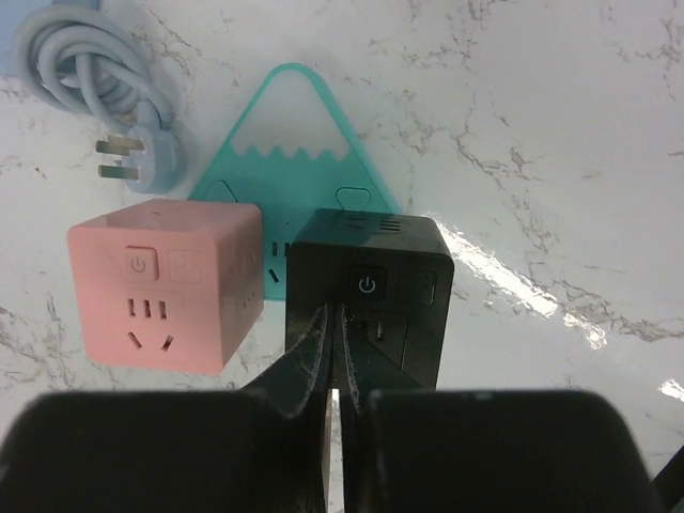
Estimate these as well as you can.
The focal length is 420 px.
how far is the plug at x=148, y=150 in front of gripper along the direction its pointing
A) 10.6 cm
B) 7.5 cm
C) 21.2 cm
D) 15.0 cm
A)

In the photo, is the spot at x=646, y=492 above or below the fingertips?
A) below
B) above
A)

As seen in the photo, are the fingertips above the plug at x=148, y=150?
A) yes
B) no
B)

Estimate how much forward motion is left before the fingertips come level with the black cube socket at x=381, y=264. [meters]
0.010 m

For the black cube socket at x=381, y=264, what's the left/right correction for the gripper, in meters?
right 0.016 m

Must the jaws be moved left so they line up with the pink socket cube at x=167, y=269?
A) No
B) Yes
B)

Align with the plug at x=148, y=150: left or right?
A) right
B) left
B)

